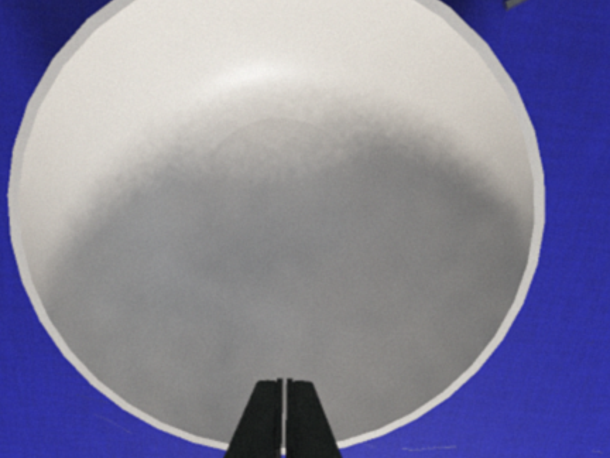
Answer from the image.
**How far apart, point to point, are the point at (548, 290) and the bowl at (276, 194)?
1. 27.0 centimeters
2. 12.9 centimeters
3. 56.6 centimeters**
2

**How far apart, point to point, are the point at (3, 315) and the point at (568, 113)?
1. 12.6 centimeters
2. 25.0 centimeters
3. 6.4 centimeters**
2

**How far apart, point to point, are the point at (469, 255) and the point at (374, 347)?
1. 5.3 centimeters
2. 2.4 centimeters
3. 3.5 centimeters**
1

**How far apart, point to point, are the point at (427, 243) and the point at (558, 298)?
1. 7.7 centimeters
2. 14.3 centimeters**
1

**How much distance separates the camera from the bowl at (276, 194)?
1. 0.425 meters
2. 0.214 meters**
2

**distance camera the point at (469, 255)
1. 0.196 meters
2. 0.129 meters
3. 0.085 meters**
1

